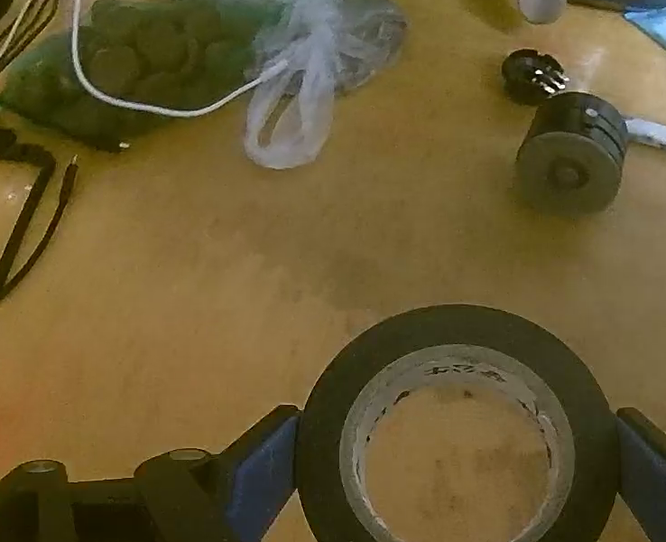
Give me the depth of the black tape roll at (457,456). Give it in centimeters.
Around 28.9 centimetres
Give me the depth of the point at (407,262). Give it in centimeters.
Around 34.4 centimetres
Give me the depth of the point at (278,456). Give it in centimeters.
Around 12.6 centimetres
Give me the depth of the point at (390,201). Give it in centimeters.
Around 36.5 centimetres
Give me the depth of the point at (4,395). Give it in centimeters.
Around 30.1 centimetres
Give me the depth of the point at (48,315). Give it in centimeters.
Around 32.5 centimetres
How far from the camera would you say the point at (529,429) is, in centimeters?
Around 29.5 centimetres
What is the Euclidean distance between the black tape roll at (457,456) and the point at (48,315), in centimeters?
Around 21.4 centimetres
